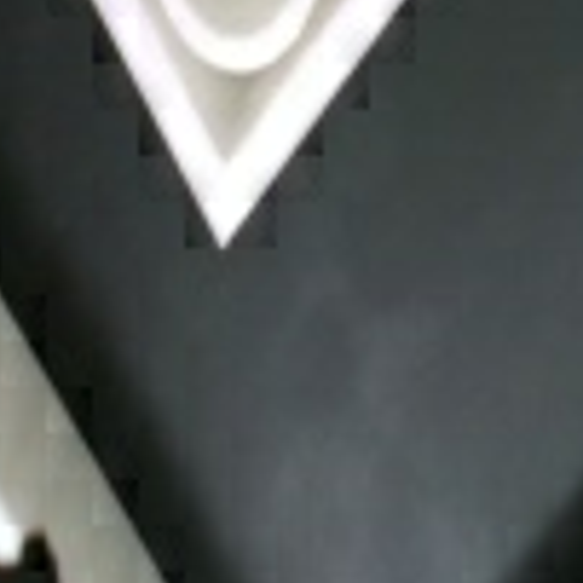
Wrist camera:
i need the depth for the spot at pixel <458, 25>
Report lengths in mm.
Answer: It's about 188 millimetres away.
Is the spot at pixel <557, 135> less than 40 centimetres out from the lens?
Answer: Yes.
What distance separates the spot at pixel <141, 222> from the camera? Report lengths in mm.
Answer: It's 202 millimetres away.
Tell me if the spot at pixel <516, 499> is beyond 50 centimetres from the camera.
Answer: No.
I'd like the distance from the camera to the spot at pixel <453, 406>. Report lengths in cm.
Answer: Roughly 20.7 centimetres from the viewpoint.
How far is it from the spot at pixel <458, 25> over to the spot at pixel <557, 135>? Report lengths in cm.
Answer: 2.6 centimetres or so.
